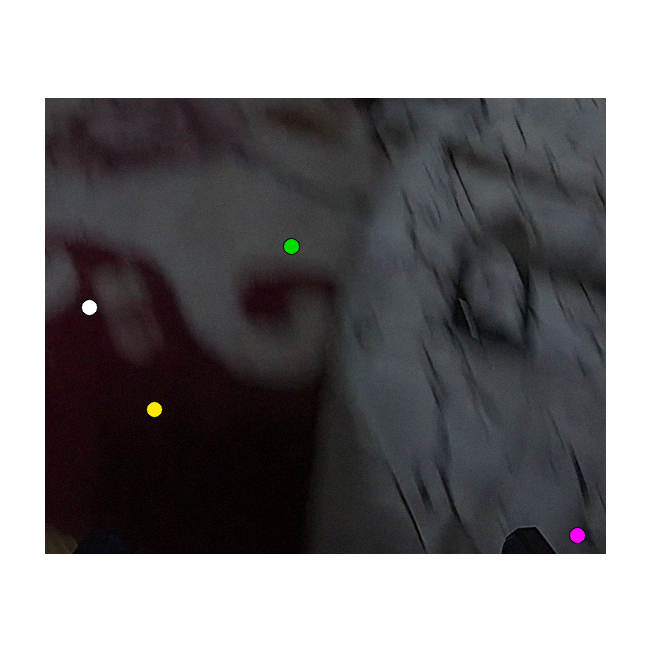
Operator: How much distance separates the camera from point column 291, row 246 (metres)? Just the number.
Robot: 0.199
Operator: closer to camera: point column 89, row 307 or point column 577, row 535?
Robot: point column 577, row 535
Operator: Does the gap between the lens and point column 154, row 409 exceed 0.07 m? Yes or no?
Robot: yes
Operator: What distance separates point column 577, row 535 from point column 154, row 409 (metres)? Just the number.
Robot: 0.127
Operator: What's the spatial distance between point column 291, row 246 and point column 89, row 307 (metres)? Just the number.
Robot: 0.078
